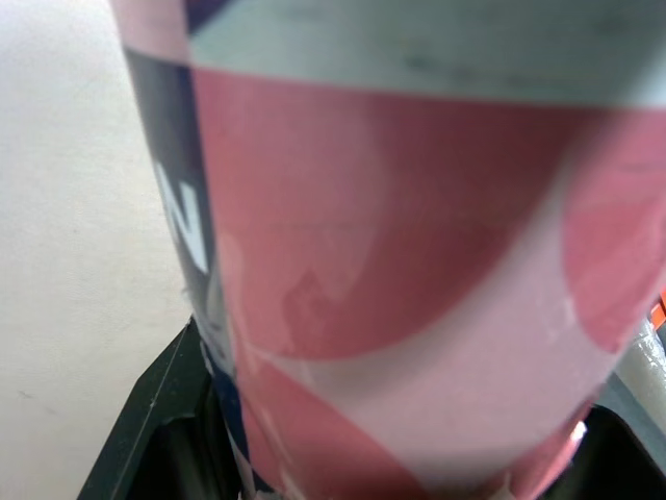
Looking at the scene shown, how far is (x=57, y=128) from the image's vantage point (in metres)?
0.133

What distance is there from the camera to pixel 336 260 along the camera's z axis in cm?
4.8

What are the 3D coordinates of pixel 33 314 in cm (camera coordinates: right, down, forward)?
(-8.1, 1.8, 10.9)

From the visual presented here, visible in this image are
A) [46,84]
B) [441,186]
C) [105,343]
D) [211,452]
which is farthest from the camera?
[46,84]

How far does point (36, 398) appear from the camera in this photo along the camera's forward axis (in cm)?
10.1

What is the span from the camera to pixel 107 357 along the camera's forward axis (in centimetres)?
10.7

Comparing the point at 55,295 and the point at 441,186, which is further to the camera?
the point at 55,295

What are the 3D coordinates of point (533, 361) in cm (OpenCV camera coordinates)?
(2.7, 1.5, 5.4)

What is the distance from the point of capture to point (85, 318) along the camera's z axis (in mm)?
111

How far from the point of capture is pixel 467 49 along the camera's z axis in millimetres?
42

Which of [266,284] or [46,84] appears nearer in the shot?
[266,284]

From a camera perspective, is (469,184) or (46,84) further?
(46,84)

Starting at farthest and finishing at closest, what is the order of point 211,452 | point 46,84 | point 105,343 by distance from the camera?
point 46,84
point 105,343
point 211,452

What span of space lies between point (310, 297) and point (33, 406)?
9.3 cm

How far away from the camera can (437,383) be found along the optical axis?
5.2 cm

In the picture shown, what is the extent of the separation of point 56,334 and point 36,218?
3.7 cm

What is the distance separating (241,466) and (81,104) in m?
0.131

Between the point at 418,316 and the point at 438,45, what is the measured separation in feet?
0.099

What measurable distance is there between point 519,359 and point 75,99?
156 mm

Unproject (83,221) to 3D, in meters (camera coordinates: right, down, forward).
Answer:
(-0.075, -0.008, 0.122)

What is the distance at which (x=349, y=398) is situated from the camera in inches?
2.13

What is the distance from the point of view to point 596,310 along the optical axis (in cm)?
6.0
